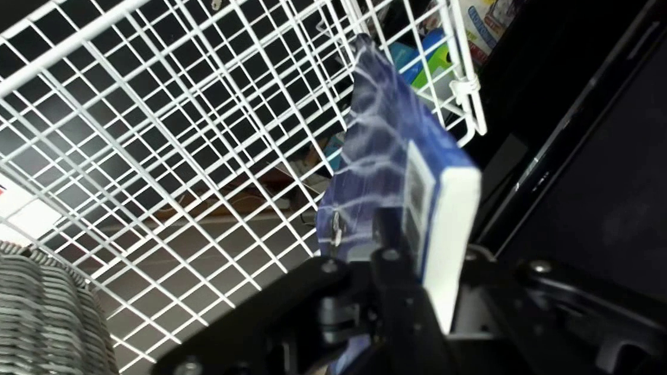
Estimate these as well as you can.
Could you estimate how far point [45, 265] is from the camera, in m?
Point [45, 265] sits about 0.266 m away.
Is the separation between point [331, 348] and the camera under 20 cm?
Yes
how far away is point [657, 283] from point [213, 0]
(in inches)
My estimate is 30.4 in.
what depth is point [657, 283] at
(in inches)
27.0 in, roughly.
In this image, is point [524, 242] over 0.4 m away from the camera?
Yes
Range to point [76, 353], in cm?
Around 22.1 cm.
